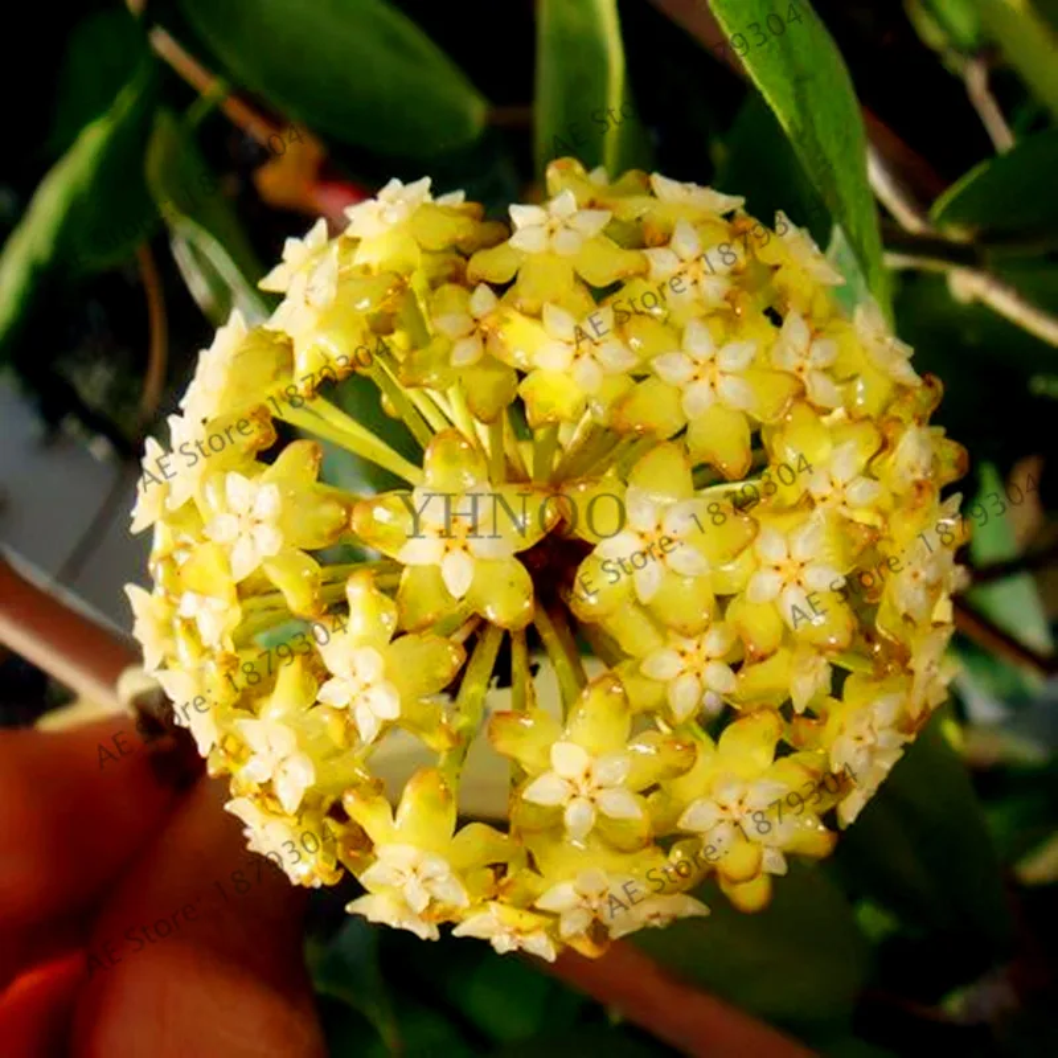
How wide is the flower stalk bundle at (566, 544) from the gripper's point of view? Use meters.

0.061

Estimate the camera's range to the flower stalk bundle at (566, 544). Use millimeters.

178

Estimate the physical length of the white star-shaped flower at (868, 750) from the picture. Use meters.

0.010

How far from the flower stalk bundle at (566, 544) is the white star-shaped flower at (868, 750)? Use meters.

0.027

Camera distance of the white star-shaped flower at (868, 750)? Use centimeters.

17.3

